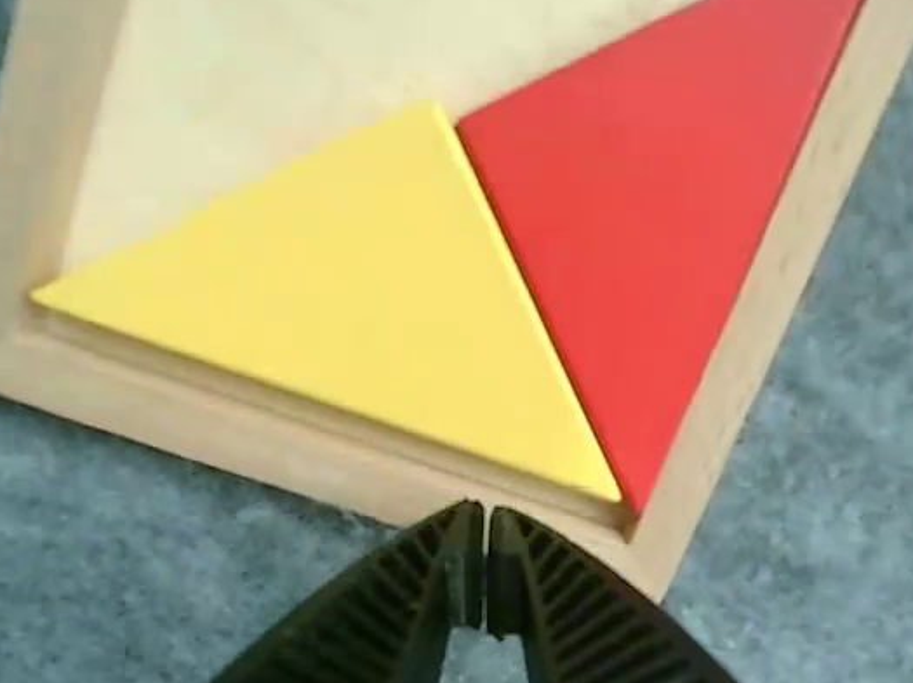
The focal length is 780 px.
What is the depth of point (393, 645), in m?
0.091
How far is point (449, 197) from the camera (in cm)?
12.1
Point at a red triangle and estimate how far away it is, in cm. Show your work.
Position in the image: (632, 169)
Opposite edges: (473, 113), (760, 236)
Apparent size = sqrt((760 - 473)^2 + (236 - 113)^2) = 312 px
Physical size: about 4.8 cm
Distance from the camera = focal length * physical size / apparent size = 780 * 4.8 / 312 = 12.0 cm
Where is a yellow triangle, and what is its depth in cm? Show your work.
Position in the image: (353, 282)
Opposite edges: (323, 403), (425, 105)
Apparent size = sqrt((425 - 323)^2 + (403 - 105)^2) = 315 px
Physical size: about 4.9 cm
Distance from the camera = focal length * physical size / apparent size = 780 * 4.9 / 315 = 12.1 cm
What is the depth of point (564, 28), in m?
0.118
